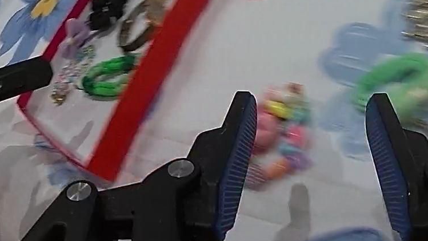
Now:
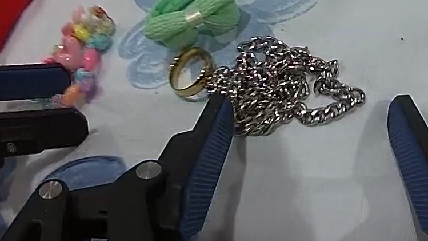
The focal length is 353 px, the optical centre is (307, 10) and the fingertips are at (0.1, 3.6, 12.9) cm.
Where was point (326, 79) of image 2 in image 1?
out of view
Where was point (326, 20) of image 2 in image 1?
out of view
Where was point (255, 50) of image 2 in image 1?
out of view
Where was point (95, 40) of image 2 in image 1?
[298, 117]
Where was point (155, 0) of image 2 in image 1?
[355, 74]
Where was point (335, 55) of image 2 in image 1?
out of view
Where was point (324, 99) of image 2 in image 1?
out of view
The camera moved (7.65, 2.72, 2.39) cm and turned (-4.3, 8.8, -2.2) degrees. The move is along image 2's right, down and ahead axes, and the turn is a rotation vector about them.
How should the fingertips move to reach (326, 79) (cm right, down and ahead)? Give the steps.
Same point in image 1: out of view, so can't triangulate
Estimated depth ≈ 13.4 cm
Right of the camera = (x − centre x) × depth ÷ focal length = (326 − 307) × 13.4 ÷ 353 = 0.7 cm
Down from the camera = (y − centre y) × depth ÷ focal length = (79 − 10) × 13.4 ÷ 353 = 2.6 cm
Offset = (right, down, depth) − fingertips = (0.7, 2.6, 13.4) − (0.1, 3.6, 12.9) = (0.6, -1.0, 0.5) cm
Between the fingers? maybe
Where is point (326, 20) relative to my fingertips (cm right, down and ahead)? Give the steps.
Same point in image 1: out of view, so can't triangulate
Estimated depth ≈ 15.0 cm
Right of the camera = (x − centre x) × depth ÷ focal length = (326 − 307) × 15.0 ÷ 353 = 0.8 cm
Down from the camera = (y − centre y) × depth ÷ focal length = (20 − 10) × 15.0 ÷ 353 = 0.4 cm
Offset = (right, down, depth) − fingertips = (0.8, 0.4, 15.0) − (0.1, 3.6, 12.9) = (0.7, -3.2, 2.1) cm
Between the fingers? no
